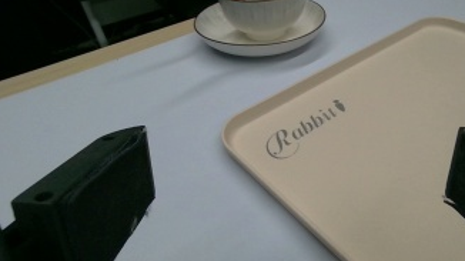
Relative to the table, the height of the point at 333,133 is 0.00 m.
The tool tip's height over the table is 0.12 m.
